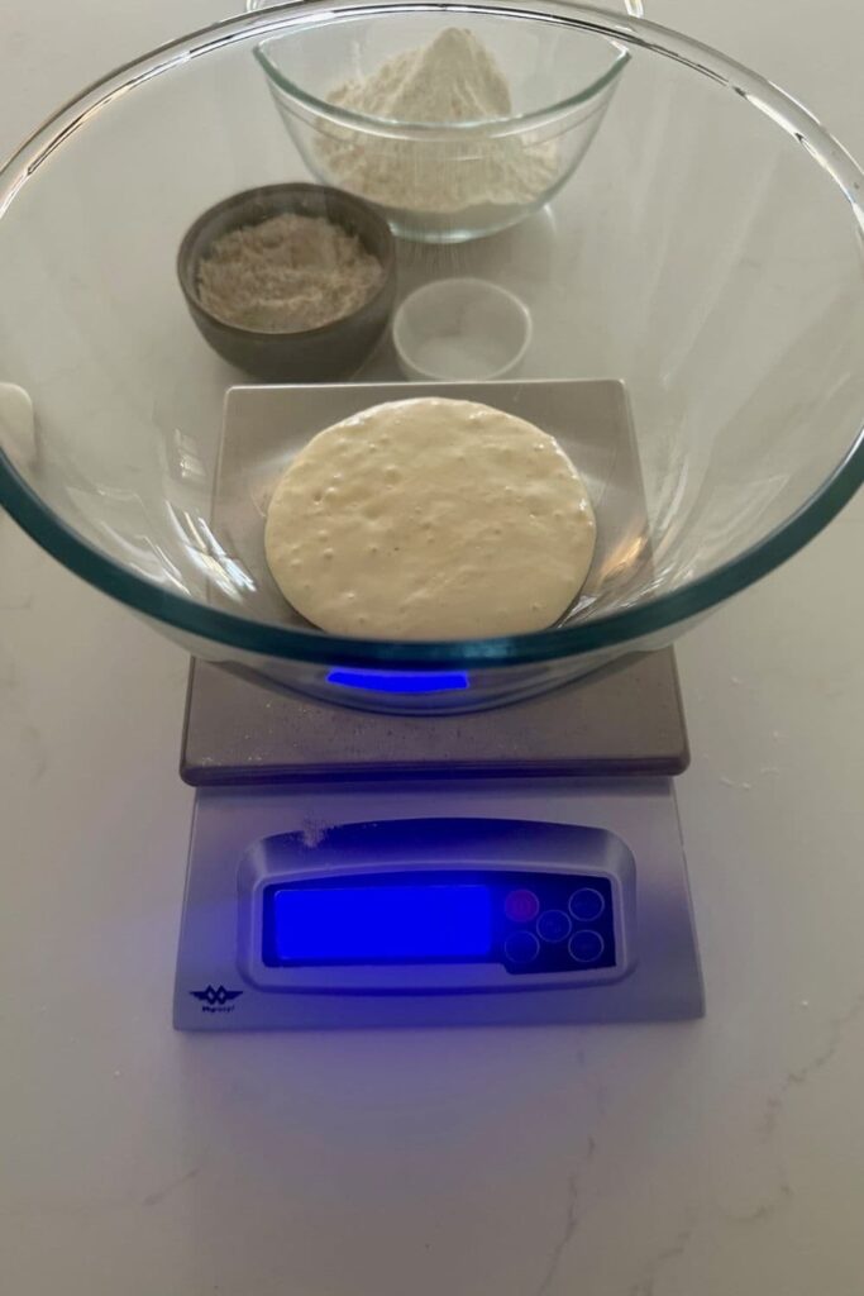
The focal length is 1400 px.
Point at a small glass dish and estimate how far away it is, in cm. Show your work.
Location: (461, 332)
Endpoints: (392, 337), (530, 325)
Size in pixels = √((530 − 392)² + (337 − 325)²) = 139 px
True size ≈ 6.2 cm
Distance = focal length × true size / size in pixels = 1400 × 6.2 / 139 = 62.4 cm
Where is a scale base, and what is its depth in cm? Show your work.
Location: (524, 801)
Endpoints: (185, 914), (687, 899)
Size in pixels = √((687 − 185)² + (914 − 899)²) = 502 px
True size ≈ 17.5 cm
Distance = focal length × true size / size in pixels = 1400 × 17.5 / 502 = 48.8 cm
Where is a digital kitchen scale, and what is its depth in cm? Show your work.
Location: (428, 813)
Endpoints: (225, 409), (547, 1020)
Size in pixels = √((547 − 225)² + (1020 − 409)²) = 691 px
True size ≈ 24.3 cm
Distance = focal length × true size / size in pixels = 1400 × 24.3 / 691 = 49.2 cm
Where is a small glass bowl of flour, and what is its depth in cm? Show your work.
Location: (440, 113)
Endpoints: (273, 98), (600, 120)
Size in pixels = √((600 − 273)² + (120 − 98)²) = 328 px
True size ≈ 14.5 cm
Distance = focal length × true size / size in pixels = 1400 × 14.5 / 328 = 61.9 cm
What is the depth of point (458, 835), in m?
0.493
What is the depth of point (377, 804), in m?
0.500
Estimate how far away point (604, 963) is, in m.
0.482
